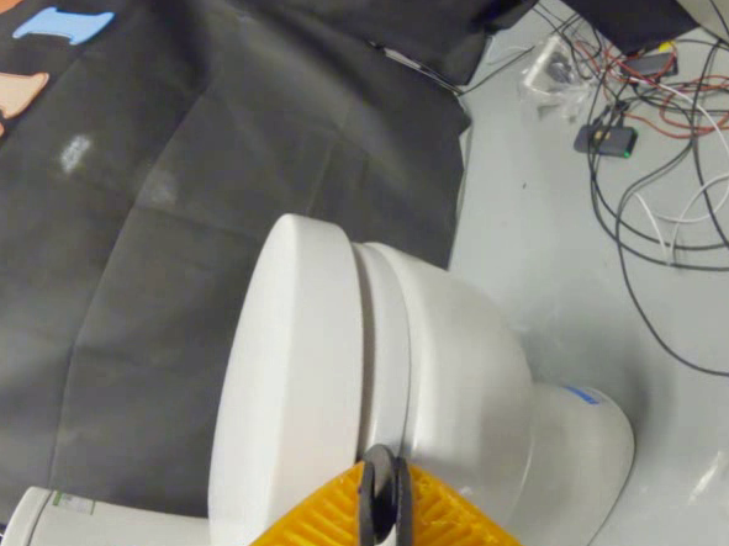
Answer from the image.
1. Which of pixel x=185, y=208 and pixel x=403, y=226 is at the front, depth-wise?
Pixel x=185, y=208
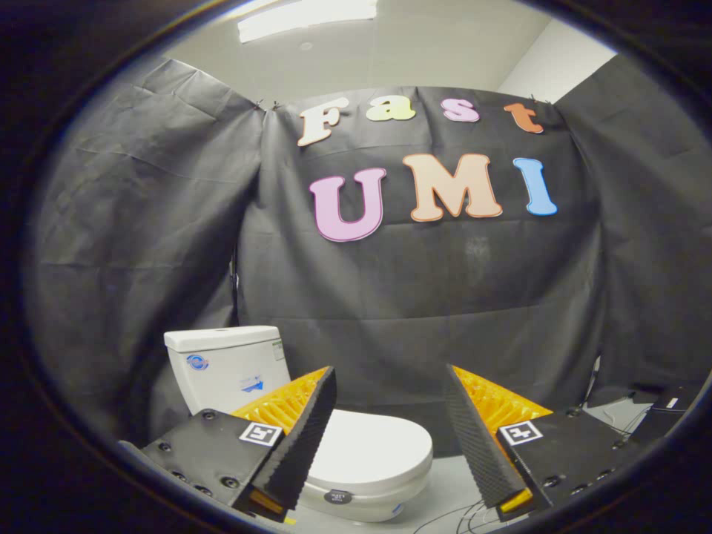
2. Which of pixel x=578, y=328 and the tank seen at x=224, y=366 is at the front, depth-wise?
The tank seen at x=224, y=366
